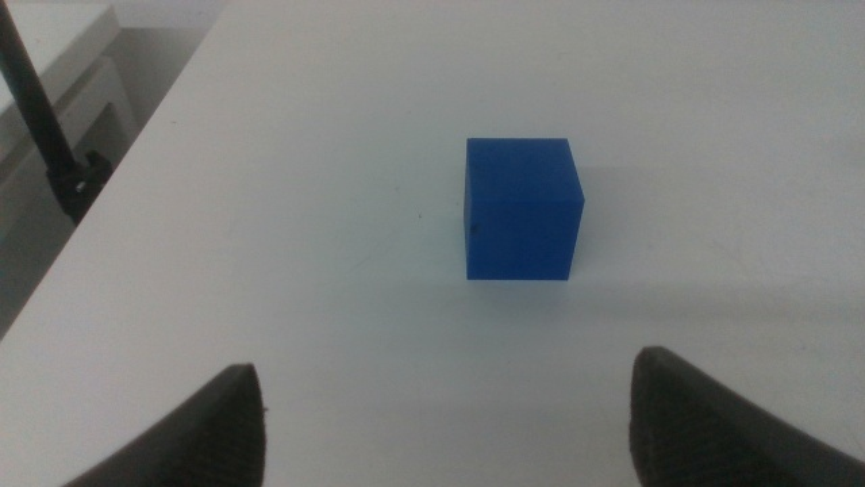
Q: If this photo were printed mirror-reversed across a two-page spread, which page would the dark stand at (x=49, y=135) be on, right or left?
A: right
Q: Does the part of the dark stand at (x=49, y=135) lie within pixel columns width / 2 to width?
A: no
